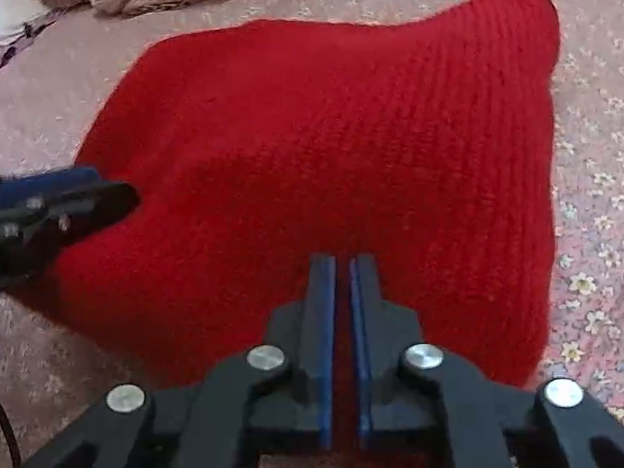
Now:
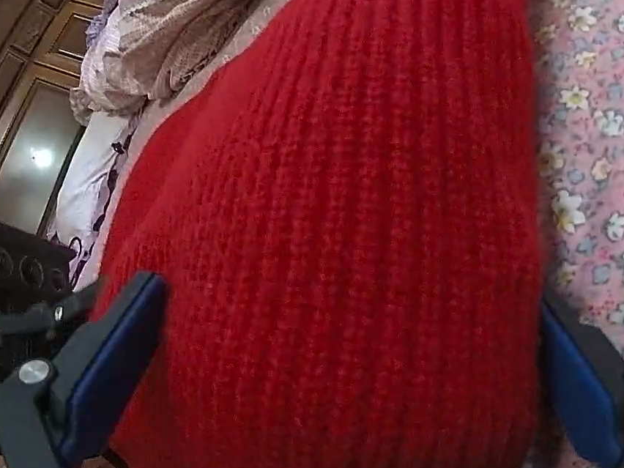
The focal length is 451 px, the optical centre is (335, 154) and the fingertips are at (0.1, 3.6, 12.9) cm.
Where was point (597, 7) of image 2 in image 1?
[576, 146]
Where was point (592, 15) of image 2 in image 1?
[573, 149]
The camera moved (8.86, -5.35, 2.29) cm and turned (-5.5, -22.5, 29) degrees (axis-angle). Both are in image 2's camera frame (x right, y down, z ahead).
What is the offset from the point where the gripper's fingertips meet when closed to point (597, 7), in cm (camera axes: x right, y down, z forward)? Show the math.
Same point in image 1: (576, 146)
Lens distortion: significant, but it mostly cancels in the depth
With the camera's turn undone = (576, 146) rotated by (5.5, 22.5, -29) degrees = (817, -126)
Shift in x = 817 − 597 = 220 px
Pixels from centre = 817 − 335 = 482 px
Depth = (focal length × move right − pixels from centre × move ahead) / shift = (451 × 8.86 − 482 × 2.29) / 220 = (3995.86 − 1103.78) / 220 = 2892.08 / 220 = 13.1 cm
Right of the camera ≈ 9.0 cm
Down from the camera ≈ -5.2 cm
Offset = (right, down, depth) − fingertips = (9.0, -5.2, 13.1) − (0.1, 3.6, 12.9) = (8.9, -8.8, 0.2) cm
If I closed now, would that point be between the fingertips? no
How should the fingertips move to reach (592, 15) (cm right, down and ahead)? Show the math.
Same point in image 1: (573, 149)
Lens distortion: significant, but it mostly cancels in the depth
With the camera's turn undone = (573, 149) rotated by (5.5, 22.5, -29) degrees = (814, -120)
Shift in x = 814 − 592 = 222 px
Pixels from centre = 814 − 335 = 479 px
Depth = (focal length × move right − pixels from centre × move ahead) / shift = (451 × 8.86 − 479 × 2.29) / 222 = (3995.86 − 1096.91) / 222 = 2898.95 / 222 = 13.1 cm
Right of the camera ≈ 8.8 cm
Down from the camera ≈ -4.8 cm
Offset = (right, down, depth) − fingertips = (8.8, -4.8, 13.1) − (0.1, 3.6, 12.9) = (8.7, -8.4, 0.2) cm
If I closed now, would that point be between the fingertips? no
